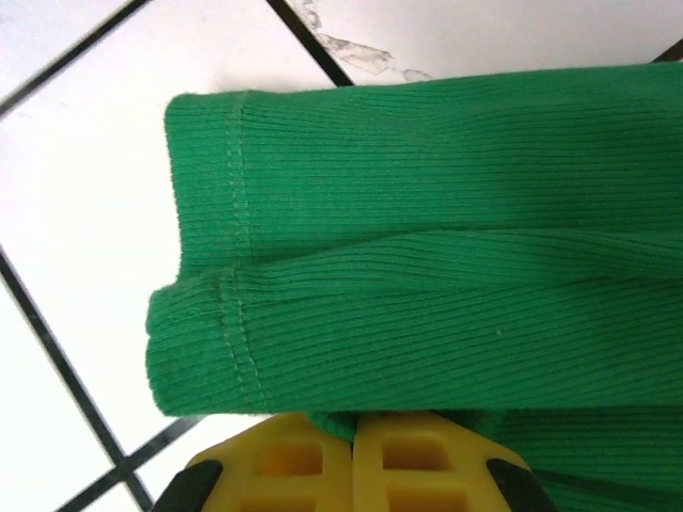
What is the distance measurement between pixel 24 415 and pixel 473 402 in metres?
0.11

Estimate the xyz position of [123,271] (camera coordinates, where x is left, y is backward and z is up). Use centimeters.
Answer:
(5.6, -10.7, -0.3)

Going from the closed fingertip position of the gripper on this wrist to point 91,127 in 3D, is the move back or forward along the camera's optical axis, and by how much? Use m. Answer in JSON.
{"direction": "forward", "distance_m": 0.019}

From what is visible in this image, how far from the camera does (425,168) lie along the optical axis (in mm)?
87

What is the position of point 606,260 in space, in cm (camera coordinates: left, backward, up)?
(-4.7, -7.4, 0.0)

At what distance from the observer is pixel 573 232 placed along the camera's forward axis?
75mm

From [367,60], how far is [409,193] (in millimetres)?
42

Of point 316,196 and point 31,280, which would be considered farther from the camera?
point 31,280

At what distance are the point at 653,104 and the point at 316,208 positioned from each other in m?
0.07

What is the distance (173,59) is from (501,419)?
0.12 meters

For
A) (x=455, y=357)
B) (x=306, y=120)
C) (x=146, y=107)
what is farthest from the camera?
(x=146, y=107)

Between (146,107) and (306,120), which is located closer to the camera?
(306,120)

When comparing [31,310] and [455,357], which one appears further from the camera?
[31,310]

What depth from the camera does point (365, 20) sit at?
10.6 cm

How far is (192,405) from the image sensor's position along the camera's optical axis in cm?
7.0

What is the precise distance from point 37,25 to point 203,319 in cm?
10.7

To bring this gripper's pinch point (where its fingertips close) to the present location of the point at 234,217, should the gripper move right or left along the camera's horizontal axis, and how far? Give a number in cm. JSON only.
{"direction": "left", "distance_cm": 2.4}

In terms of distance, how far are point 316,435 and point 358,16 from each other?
0.10 m

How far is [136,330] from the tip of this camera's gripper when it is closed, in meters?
0.06

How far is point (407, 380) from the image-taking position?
0.226 feet

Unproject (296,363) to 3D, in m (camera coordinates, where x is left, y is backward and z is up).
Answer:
(0.007, -0.070, -0.017)

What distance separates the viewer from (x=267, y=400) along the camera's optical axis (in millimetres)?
68

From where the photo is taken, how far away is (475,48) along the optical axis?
10.2 centimetres

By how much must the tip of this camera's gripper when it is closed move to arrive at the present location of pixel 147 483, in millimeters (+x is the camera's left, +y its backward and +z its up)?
(49, -8, -19)

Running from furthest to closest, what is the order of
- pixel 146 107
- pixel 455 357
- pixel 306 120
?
pixel 146 107, pixel 306 120, pixel 455 357

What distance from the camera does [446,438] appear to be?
6.9 centimetres

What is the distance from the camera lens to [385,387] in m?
0.07
